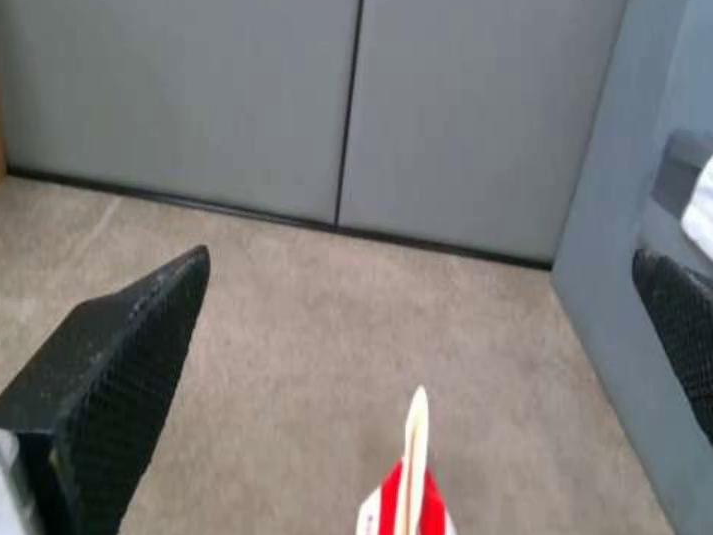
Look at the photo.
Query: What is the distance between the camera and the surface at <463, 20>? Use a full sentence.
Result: The surface at <463, 20> has a depth from the camera of 0.720 m.
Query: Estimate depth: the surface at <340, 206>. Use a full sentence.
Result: Seen from the camera, the surface at <340, 206> lies at a depth of 0.868 m.
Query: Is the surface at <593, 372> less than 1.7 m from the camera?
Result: yes
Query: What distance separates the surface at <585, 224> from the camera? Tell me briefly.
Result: The depth at the surface at <585, 224> is 0.737 m.
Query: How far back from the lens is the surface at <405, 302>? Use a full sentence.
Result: The range from the camera to the surface at <405, 302> is 0.757 m.
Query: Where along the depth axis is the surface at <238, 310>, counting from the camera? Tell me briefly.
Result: The depth at the surface at <238, 310> is 0.677 m.
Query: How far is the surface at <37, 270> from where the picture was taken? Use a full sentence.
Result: From the lens, the surface at <37, 270> is about 0.672 m away.
